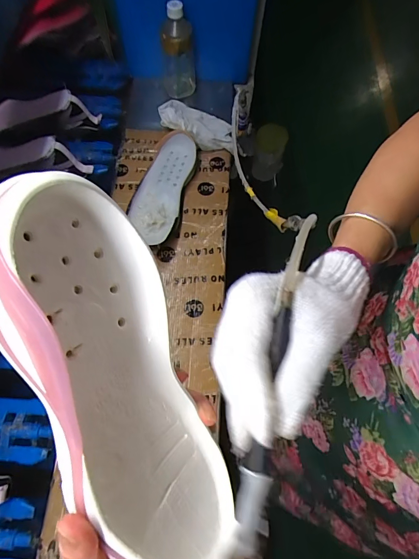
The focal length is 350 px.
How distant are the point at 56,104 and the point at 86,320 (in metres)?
0.685

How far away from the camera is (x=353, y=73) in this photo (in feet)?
3.269

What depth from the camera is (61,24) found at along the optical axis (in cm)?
81.4

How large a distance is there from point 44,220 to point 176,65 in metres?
0.729

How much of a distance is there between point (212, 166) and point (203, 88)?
23.0 cm

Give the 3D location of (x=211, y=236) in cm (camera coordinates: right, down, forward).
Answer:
(0.3, -8.1, 67.1)

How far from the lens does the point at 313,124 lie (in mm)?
1038

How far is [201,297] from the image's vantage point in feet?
2.045

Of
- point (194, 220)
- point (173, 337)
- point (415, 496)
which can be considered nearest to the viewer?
point (415, 496)

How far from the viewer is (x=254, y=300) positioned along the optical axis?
222 mm

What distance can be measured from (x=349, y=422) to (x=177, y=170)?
54.4 cm

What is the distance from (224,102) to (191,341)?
1.942ft

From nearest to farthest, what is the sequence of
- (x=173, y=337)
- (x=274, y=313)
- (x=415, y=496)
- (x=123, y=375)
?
(x=123, y=375) < (x=274, y=313) < (x=415, y=496) < (x=173, y=337)

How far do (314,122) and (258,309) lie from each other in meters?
0.989

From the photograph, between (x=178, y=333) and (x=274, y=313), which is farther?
(x=178, y=333)

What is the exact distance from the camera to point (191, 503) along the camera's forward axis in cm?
23.8

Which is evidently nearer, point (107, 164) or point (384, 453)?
point (384, 453)

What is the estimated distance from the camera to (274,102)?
0.852 m

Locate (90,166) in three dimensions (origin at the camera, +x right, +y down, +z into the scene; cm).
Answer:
(-24.1, -22.7, 71.0)

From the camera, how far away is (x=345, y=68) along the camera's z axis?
3.118ft

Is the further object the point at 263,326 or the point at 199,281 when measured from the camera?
the point at 199,281

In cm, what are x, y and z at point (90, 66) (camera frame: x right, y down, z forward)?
(-29.0, -52.1, 86.1)

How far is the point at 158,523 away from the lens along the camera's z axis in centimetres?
21.3
